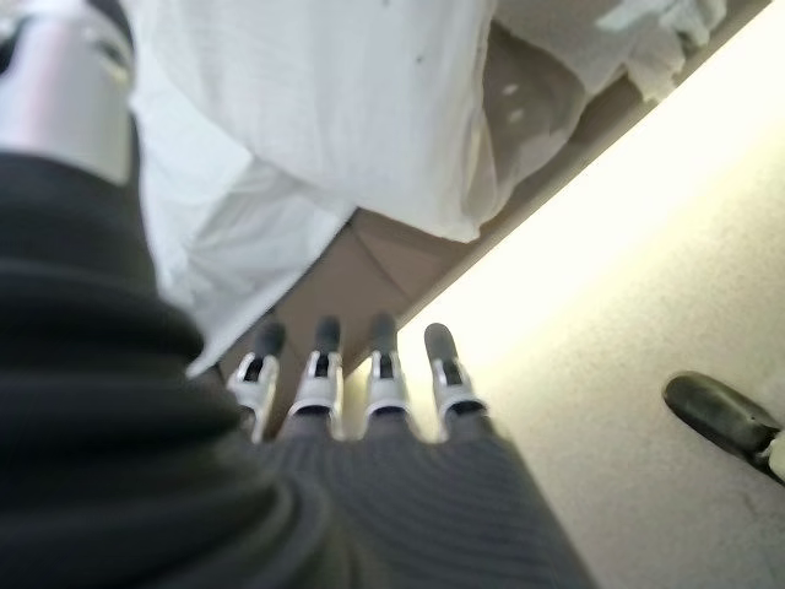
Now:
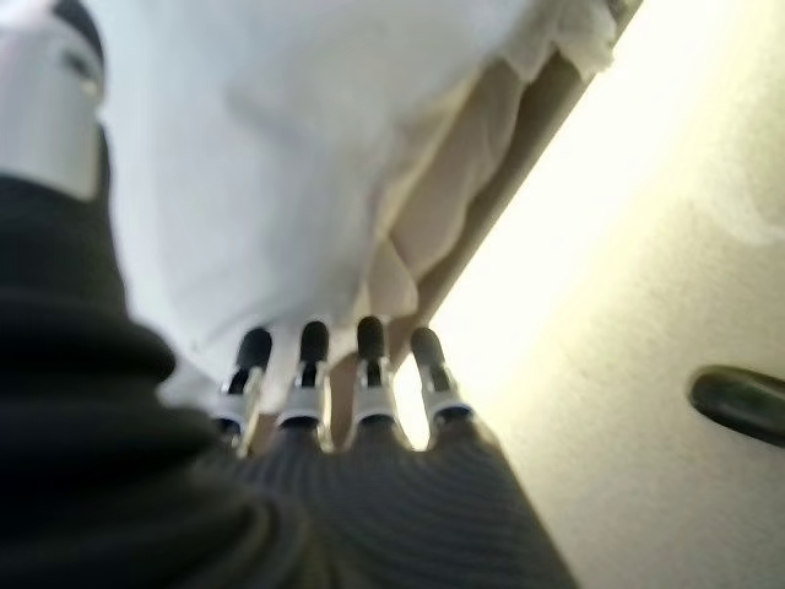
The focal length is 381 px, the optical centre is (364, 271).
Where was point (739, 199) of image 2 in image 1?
[769, 237]
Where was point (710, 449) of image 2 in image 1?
[667, 438]
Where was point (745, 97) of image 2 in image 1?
out of view
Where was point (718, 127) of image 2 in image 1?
[774, 166]
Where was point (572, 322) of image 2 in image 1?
[583, 309]
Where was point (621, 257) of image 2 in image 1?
[645, 264]
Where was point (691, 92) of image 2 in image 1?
[761, 128]
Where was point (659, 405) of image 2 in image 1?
[635, 393]
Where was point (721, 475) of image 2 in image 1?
[669, 460]
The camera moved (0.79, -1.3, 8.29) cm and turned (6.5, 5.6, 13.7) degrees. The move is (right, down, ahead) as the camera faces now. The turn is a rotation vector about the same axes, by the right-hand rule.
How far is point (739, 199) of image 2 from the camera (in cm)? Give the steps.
Match in image 1: (769, 237)
Lens distortion: too large to triangulate
Depth by eye ~ 39.4 cm
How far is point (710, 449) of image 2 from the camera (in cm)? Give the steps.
Match in image 1: (667, 438)
Lens distortion: too large to triangulate
Depth by eye ~ 37.9 cm
